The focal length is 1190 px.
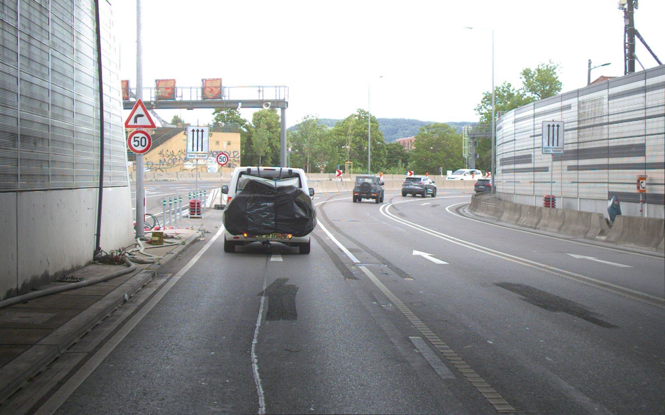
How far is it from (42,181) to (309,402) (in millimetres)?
8369

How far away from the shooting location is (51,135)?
16.2 metres

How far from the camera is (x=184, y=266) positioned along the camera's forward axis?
20.8 meters

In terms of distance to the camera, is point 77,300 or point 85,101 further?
point 85,101

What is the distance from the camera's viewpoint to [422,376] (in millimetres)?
9539

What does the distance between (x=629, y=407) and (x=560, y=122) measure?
3745 cm

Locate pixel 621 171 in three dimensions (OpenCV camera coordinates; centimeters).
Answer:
(968, -105, 3942)

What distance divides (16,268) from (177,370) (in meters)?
5.22

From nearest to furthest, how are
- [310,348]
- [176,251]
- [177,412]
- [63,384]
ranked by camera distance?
[177,412] < [63,384] < [310,348] < [176,251]

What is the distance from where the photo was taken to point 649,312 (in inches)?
572

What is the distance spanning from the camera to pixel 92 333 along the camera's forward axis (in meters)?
12.0

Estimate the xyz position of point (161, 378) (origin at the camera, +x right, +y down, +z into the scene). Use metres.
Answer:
(-1.33, 1.38, 9.34)

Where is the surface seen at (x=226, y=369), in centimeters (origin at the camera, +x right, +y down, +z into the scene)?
(-85, 136, 974)

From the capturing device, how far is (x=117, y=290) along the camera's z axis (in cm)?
1592

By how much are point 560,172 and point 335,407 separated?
41.1m

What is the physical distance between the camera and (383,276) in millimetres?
19388

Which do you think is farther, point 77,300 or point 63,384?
point 77,300

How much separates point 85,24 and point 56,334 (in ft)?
28.1

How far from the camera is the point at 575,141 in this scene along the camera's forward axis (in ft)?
146

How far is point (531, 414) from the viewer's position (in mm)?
7932

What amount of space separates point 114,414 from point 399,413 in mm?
1907

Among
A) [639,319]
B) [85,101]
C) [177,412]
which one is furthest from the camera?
[85,101]

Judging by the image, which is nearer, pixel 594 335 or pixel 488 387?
pixel 488 387
